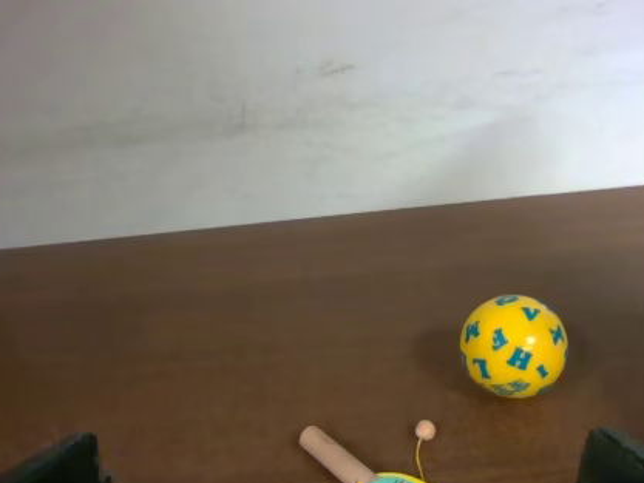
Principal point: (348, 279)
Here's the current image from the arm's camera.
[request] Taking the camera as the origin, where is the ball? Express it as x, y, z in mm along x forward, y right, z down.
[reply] (298, 98, 40)
